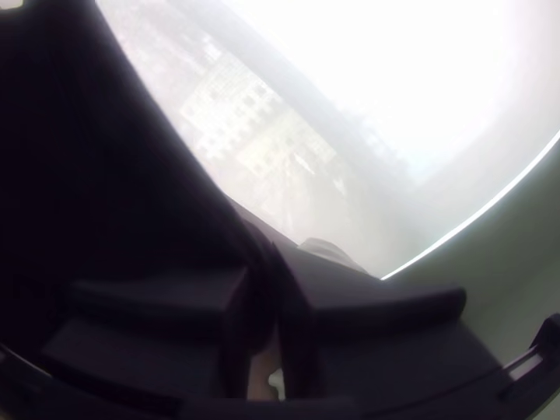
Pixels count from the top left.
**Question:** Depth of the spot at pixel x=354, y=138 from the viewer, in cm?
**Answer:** approx. 52.9 centimeters

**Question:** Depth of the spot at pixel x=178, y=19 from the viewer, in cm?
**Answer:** approx. 36.4 centimeters

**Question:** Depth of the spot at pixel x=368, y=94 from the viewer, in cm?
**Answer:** approx. 47.3 centimeters

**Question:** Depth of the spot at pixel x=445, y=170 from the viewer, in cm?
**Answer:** approx. 56.4 centimeters

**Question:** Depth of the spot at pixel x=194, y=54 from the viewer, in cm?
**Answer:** approx. 40.5 centimeters

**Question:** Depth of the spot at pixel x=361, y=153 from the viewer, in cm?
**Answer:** approx. 54.7 centimeters

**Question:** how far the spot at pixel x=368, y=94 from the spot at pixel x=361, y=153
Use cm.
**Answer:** approx. 12.9 centimeters

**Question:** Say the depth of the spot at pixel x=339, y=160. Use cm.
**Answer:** approx. 56.0 centimeters

